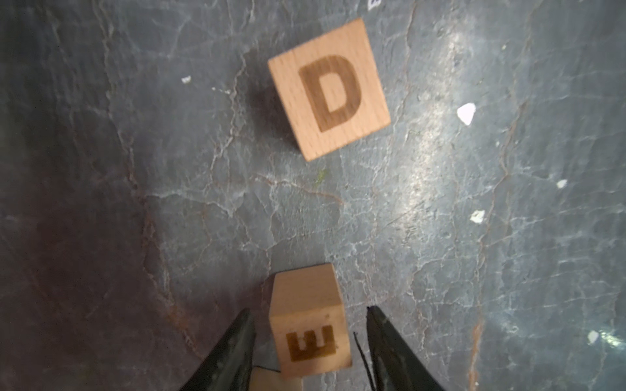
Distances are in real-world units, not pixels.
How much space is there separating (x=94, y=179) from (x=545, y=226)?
8.64 inches

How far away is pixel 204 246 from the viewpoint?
0.106 meters

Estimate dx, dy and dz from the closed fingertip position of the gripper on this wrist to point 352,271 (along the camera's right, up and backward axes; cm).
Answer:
(2.2, 1.3, -1.9)

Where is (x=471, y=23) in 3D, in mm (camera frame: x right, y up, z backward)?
(66, 66, -90)

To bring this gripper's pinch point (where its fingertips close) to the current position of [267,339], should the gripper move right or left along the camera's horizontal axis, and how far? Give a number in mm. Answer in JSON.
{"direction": "left", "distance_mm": 24}

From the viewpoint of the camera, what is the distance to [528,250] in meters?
0.117

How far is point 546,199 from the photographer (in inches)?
4.36

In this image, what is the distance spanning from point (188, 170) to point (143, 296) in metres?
0.067

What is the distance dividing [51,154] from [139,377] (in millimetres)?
116

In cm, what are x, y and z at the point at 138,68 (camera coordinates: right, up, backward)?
(-6.8, 4.7, -8.7)

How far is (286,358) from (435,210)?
91 millimetres

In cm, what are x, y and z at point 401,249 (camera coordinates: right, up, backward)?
(4.6, -2.7, -11.3)

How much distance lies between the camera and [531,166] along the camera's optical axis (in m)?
0.106

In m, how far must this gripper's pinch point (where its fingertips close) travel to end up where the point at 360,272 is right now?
0.034

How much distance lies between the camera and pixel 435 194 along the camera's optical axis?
107 mm

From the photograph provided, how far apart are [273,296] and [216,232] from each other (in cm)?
3.9

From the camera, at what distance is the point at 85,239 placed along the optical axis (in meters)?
0.102

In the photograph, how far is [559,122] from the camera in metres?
0.102

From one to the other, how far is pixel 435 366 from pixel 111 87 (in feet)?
0.695

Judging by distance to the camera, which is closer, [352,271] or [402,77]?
[402,77]

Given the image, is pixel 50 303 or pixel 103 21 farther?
pixel 50 303

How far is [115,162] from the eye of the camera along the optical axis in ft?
0.312

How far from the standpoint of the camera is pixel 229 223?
10.4cm

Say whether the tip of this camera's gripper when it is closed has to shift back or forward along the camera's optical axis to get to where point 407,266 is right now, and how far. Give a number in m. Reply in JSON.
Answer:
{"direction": "forward", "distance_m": 0.020}

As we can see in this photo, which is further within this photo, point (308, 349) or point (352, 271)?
point (352, 271)
